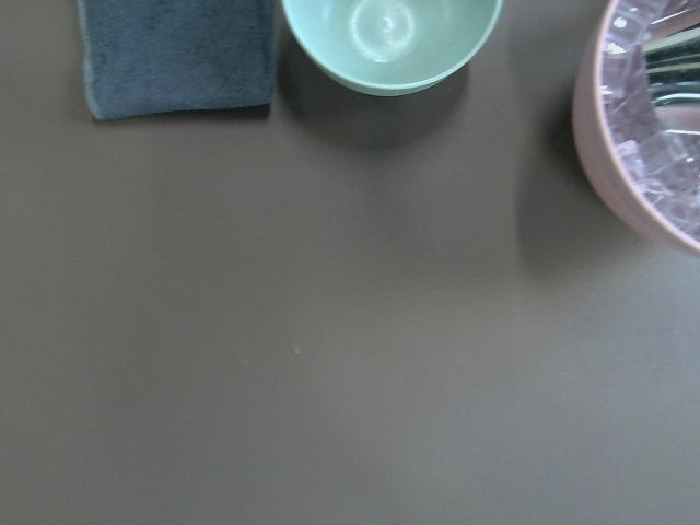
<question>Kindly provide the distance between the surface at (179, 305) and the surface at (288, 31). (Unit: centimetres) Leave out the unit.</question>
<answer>20.6</answer>
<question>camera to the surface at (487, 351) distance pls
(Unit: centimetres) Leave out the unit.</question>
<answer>34.4</answer>
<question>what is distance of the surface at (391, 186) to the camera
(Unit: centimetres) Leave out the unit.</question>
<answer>34.9</answer>
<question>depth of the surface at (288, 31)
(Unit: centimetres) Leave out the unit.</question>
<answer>35.7</answer>
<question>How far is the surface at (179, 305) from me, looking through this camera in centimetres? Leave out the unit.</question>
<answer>34.3</answer>
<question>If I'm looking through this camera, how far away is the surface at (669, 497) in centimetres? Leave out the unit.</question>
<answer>34.0</answer>
